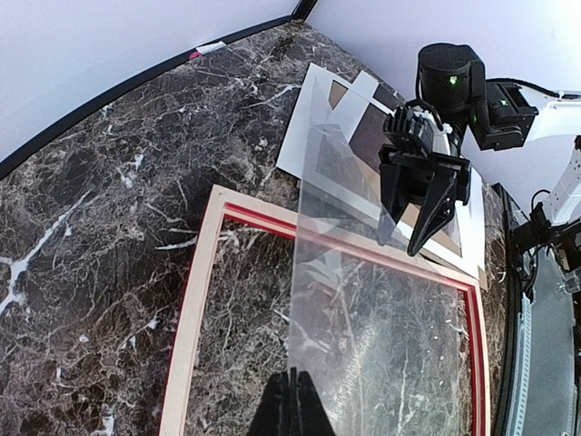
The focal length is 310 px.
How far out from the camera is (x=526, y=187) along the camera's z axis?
0.71 m

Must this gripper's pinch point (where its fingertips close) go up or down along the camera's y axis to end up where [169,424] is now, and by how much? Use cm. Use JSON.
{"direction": "down", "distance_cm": 9.5}

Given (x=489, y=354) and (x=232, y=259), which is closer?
(x=232, y=259)

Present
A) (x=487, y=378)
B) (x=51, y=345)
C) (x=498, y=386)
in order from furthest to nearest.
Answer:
(x=498, y=386)
(x=487, y=378)
(x=51, y=345)

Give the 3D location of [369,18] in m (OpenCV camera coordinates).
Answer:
(0.216, -0.498, 0.644)

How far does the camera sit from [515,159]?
686 mm

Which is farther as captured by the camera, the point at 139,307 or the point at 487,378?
the point at 487,378

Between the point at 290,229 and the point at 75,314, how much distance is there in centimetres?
22.8

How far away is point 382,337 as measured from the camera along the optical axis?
32.8 cm

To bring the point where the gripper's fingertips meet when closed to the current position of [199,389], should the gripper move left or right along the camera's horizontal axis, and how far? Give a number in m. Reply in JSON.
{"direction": "left", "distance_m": 0.071}

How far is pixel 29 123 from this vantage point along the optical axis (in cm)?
23.9

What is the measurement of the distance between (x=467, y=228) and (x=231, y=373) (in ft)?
1.63

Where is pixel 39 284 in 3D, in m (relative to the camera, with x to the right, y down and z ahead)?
(-0.202, 0.054, 0.200)

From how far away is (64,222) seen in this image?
23.3 cm

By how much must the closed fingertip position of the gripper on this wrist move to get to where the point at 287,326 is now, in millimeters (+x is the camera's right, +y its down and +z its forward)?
(2, 48, 194)

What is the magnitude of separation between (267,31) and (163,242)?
0.49 m

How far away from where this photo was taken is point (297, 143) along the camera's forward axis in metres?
0.40

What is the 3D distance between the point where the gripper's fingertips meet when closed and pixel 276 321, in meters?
0.20

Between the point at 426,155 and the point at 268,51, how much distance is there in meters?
0.37

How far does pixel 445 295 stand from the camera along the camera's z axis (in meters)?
0.41

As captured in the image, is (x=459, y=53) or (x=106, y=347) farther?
(x=459, y=53)

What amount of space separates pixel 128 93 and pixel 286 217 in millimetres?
245

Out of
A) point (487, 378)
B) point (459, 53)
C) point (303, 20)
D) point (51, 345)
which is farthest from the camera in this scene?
point (303, 20)

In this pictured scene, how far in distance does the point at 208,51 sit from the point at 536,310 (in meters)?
0.86

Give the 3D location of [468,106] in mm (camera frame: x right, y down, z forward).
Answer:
(207, -125, 290)

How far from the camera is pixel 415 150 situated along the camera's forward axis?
10.71 inches

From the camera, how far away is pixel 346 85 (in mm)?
553
